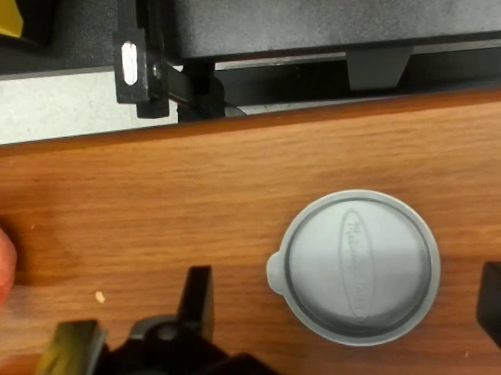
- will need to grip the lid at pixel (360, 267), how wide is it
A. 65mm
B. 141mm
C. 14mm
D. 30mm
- A
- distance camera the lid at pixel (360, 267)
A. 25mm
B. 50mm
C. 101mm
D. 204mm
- D
